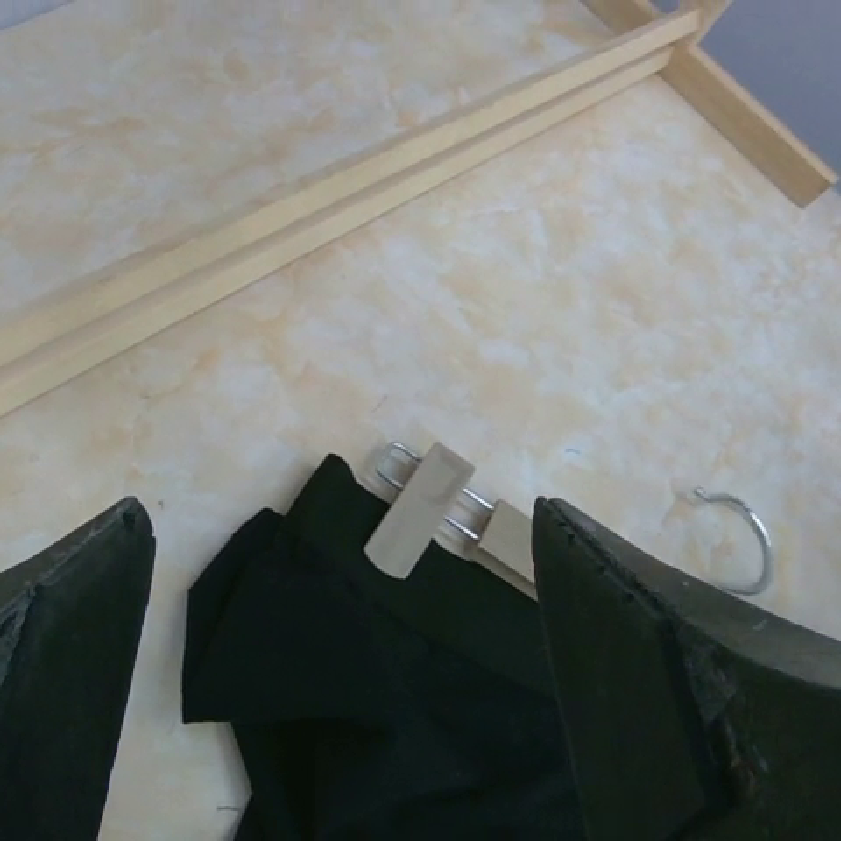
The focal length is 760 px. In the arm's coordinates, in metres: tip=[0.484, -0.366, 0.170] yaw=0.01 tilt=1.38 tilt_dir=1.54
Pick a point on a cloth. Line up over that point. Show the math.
Cloth: at (374, 675)
Spot straight below the gripper: (266, 655)
Offset right in the picture ≈ 0.038 m
Offset up in the picture ≈ -0.005 m
Picture right, in the arm's axes = (cos(yaw), sin(yaw)) = (cos(0.01), sin(0.01)) = (1.000, 0.010)
Picture up, in the arm's axes = (-sin(yaw), cos(yaw)) = (-0.010, 1.000)
Move = offset right × picture right + offset up × picture up = 0.038 × (1.000, 0.010) + (-0.005) × (-0.010, 1.000) = (0.038, -0.005) m
Goal = tip + move = (0.484, -0.366) + (0.038, -0.005) = (0.522, -0.371) m
Length of the move = √(0.038² + (-0.005)²) = 0.038 m
Already lined up (within 0.02 m)? 0.038 ≥ 0.02, so no
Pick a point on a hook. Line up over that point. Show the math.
Hook: at (703, 494)
Spot straight below the gripper: (266, 655)
Offset right in the picture ≈ 0.208 m
Offset up in the picture ≈ 0.089 m
Picture right, in the arm's axes = (cos(yaw), sin(yaw)) = (cos(0.01), sin(0.01)) = (1.000, 0.010)
Picture up, in the arm's axes = (-sin(yaw), cos(yaw)) = (-0.010, 1.000)
Move = offset right × picture right + offset up × picture up = 0.208 × (1.000, 0.010) + 0.089 × (-0.010, 1.000) = (0.207, 0.091) m
Goal = tip + move = (0.484, -0.366) + (0.207, 0.091) = (0.691, -0.275) m
Length of the move = √(0.207² + 0.091²) = 0.226 m
Already lined up (within 0.02 m)? 0.226 ≥ 0.02, so no
